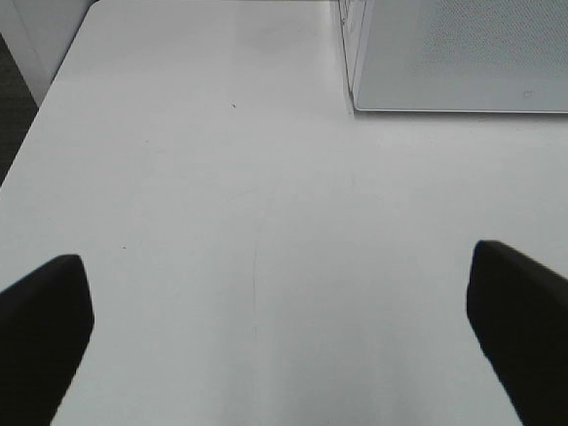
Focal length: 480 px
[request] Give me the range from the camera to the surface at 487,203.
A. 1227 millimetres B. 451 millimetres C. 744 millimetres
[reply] B
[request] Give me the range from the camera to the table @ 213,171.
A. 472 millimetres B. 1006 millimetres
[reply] A
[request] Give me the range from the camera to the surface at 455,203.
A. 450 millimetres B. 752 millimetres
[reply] A
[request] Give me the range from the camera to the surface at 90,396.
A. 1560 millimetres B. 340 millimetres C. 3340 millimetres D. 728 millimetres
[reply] B
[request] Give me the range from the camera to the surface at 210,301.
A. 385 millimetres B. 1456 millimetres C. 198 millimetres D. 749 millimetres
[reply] A
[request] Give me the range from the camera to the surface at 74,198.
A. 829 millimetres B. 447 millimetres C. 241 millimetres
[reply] B
